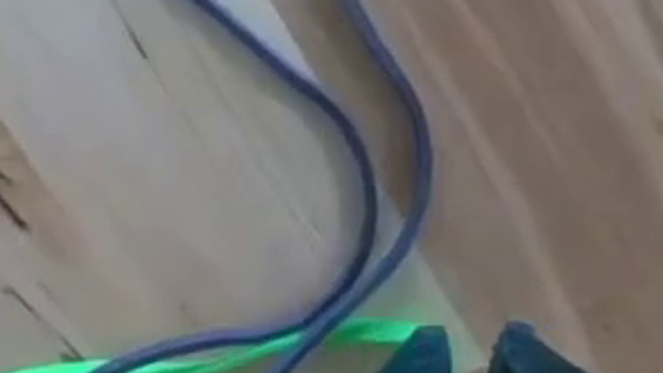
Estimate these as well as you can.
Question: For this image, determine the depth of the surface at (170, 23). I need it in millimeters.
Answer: 107

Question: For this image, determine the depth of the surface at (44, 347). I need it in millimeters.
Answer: 121

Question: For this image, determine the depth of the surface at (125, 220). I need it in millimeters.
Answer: 114

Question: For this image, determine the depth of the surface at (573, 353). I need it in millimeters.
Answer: 111

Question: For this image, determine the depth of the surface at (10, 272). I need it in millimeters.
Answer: 119

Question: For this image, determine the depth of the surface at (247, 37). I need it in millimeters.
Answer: 105

